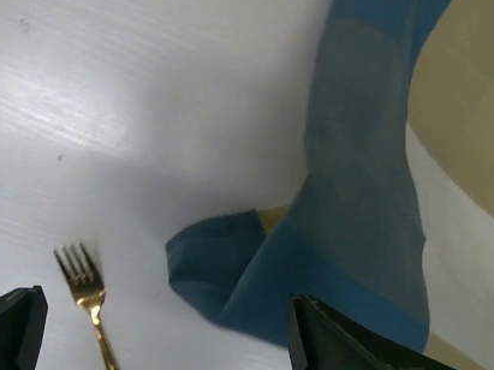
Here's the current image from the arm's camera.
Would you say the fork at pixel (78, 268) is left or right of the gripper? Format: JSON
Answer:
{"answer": "left"}
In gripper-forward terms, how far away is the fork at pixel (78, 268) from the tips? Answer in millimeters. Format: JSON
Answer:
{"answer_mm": 115}
